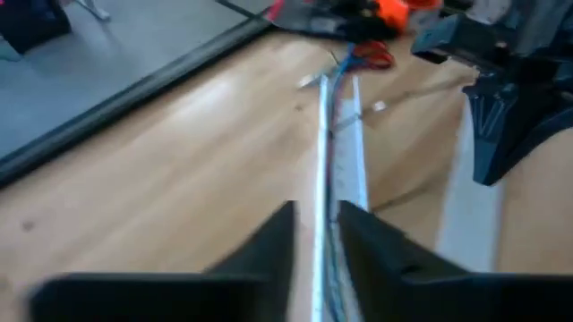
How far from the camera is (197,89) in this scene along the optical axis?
521 mm

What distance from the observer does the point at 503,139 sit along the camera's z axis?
0.209 metres

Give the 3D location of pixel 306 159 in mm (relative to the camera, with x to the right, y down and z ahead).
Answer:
(25, -5, 410)

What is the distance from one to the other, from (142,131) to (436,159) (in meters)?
0.448

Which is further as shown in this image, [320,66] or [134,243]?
[320,66]

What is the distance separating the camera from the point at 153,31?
2.352m

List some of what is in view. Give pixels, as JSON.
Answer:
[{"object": "cables", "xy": [331, 134]}]

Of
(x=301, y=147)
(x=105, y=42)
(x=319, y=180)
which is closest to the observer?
(x=319, y=180)

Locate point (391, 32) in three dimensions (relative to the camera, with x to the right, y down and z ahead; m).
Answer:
(0.198, -0.252, 0.554)

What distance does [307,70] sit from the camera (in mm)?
526

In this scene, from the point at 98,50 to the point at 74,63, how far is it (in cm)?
19.7

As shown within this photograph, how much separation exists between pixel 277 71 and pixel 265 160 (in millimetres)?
203

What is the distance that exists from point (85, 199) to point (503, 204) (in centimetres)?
54.7

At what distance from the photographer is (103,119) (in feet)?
1.587

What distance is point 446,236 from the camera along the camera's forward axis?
1.084 feet

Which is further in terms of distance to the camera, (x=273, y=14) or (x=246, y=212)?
(x=273, y=14)

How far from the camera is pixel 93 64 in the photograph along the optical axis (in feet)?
7.004

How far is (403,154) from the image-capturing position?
0.401m
